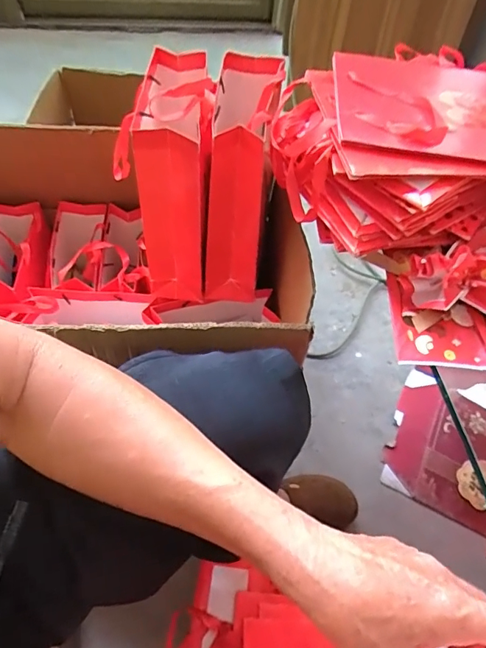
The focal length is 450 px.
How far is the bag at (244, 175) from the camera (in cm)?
60.3
